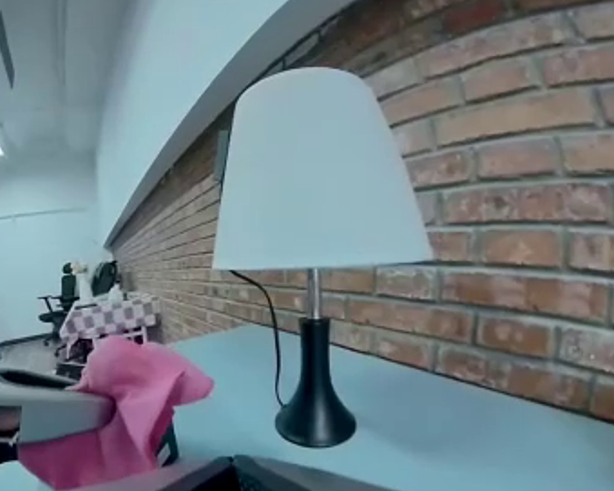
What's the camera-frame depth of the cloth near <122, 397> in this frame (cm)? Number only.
14.9

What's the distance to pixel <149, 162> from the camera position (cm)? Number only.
108.4

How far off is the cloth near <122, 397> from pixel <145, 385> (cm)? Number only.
2.1

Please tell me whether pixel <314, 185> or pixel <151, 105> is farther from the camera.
pixel <151, 105>

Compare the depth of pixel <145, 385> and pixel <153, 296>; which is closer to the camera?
pixel <145, 385>

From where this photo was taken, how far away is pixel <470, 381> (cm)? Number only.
36.9

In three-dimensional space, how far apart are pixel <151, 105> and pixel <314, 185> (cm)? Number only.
119.7

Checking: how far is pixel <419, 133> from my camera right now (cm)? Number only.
44.5

